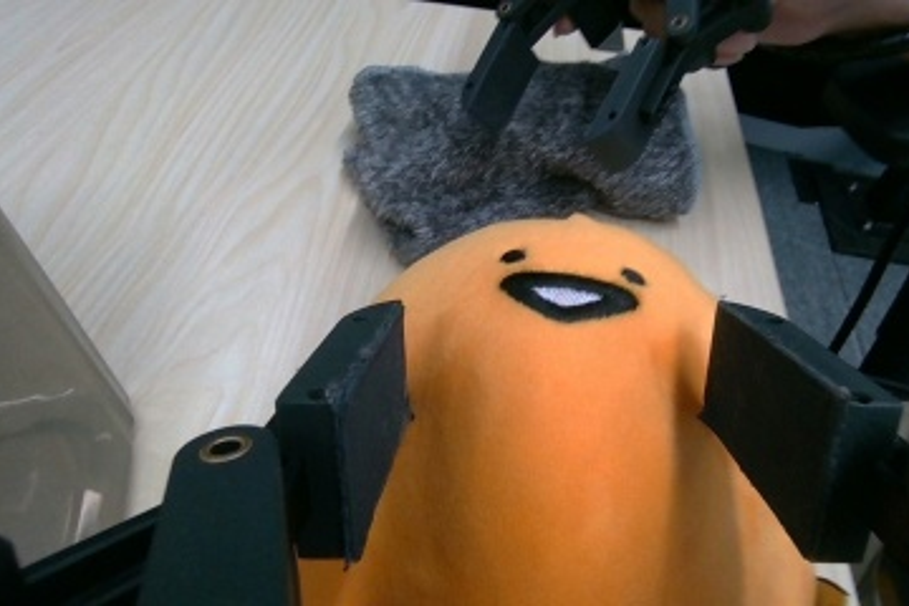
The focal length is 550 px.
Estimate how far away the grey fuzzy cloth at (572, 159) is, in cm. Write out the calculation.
Actual size ~ 17.6 cm
Opposite edges: (344, 166), (698, 156)
Size in pixels = sqrt((698 - 344)**2 + (166 - 156)**2) = 354 px
Depth = focal length * actual size / size in pixels = 550 * 17.6 / 354 = 27.3 cm
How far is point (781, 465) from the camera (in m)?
0.08
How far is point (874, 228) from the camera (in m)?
1.28
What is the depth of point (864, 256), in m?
1.23
